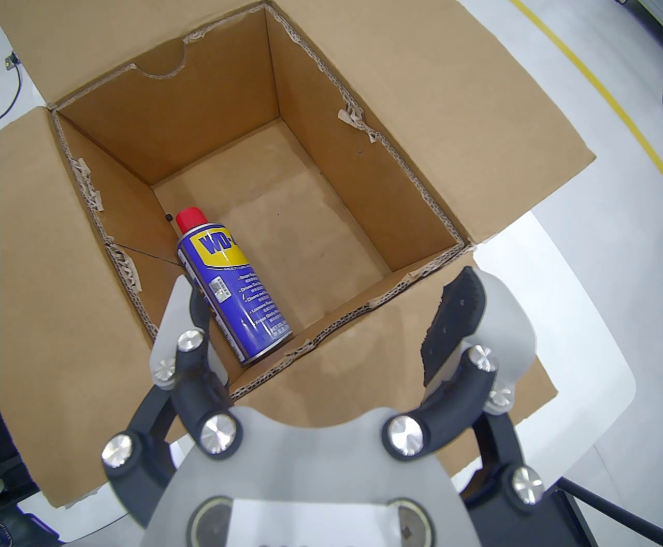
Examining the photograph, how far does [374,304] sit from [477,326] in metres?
0.11

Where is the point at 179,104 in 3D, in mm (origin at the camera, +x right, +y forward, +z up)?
(-166, 268, 184)

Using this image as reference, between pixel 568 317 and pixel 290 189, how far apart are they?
0.45 metres

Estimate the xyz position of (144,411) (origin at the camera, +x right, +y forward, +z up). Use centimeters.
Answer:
(-5.7, 7.4, -4.6)

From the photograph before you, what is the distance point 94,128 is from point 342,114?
0.25 meters

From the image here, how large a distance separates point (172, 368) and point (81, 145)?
0.27 m

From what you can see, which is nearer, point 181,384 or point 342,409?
point 181,384

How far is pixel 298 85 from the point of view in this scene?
10.52 inches

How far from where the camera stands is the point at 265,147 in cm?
36.2

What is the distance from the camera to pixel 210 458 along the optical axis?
0.05 m

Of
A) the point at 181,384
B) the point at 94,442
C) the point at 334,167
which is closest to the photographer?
the point at 181,384

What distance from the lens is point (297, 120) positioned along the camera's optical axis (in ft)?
1.08

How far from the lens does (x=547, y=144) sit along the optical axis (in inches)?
7.15

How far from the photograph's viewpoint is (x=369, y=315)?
0.18 metres

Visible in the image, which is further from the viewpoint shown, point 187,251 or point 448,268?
point 187,251

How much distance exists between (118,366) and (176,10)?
312 millimetres

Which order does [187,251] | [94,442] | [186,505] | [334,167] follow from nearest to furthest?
1. [186,505]
2. [94,442]
3. [187,251]
4. [334,167]

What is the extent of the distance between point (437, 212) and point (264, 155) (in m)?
0.27

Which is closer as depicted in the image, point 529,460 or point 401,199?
point 401,199

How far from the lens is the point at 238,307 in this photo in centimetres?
26.1

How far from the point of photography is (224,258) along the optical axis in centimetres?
27.3

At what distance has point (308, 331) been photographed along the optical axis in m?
0.27

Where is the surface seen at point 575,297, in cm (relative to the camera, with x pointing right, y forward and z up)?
(38.0, 34.7, -4.7)
